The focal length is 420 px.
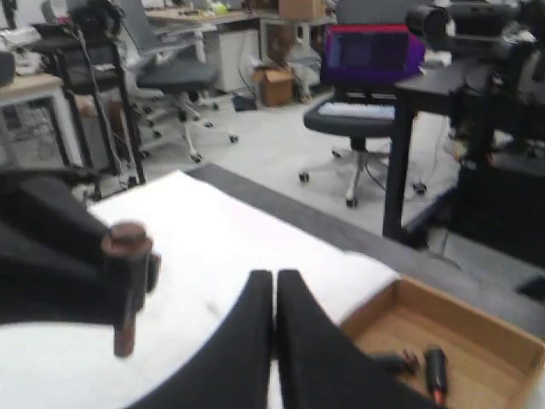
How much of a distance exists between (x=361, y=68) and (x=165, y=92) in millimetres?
1155

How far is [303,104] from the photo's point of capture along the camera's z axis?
3.581 meters

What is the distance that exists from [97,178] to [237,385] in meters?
0.225

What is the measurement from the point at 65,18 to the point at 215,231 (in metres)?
1.728

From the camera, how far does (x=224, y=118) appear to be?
133.02 inches

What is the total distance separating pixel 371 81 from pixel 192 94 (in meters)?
1.173

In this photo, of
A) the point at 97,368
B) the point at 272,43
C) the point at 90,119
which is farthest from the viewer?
the point at 272,43

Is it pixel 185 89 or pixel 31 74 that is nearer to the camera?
pixel 31 74

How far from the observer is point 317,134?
2961 mm

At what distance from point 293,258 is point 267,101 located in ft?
10.011

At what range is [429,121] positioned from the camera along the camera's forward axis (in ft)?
10.019

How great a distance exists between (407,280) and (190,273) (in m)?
0.278

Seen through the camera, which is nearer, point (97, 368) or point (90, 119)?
point (97, 368)

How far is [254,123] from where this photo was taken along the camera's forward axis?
322.8cm

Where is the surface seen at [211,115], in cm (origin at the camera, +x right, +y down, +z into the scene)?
(-50.8, -57.4, 344.6)

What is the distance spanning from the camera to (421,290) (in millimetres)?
462

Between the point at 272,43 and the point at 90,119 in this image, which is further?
the point at 272,43

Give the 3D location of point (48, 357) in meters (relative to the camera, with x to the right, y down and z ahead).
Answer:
(-0.244, 0.187, 0.455)

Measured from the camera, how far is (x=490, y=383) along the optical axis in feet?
1.294

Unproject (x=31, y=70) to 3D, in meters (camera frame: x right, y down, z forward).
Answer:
(-0.988, -0.470, 1.722)

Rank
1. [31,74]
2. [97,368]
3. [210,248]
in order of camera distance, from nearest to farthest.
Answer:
[97,368]
[210,248]
[31,74]

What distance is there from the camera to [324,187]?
89.05 inches

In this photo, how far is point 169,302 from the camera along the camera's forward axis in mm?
515
